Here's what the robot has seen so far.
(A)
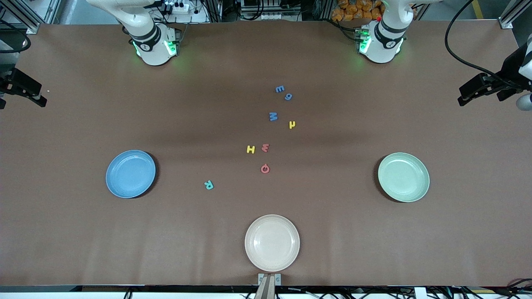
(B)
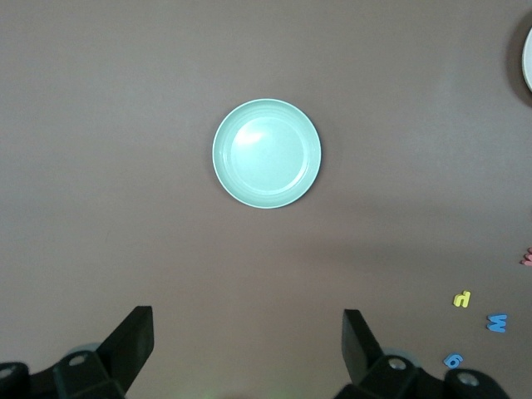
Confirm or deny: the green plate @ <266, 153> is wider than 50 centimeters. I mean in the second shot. no
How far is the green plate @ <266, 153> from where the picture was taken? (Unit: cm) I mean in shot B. ~60.9 centimeters
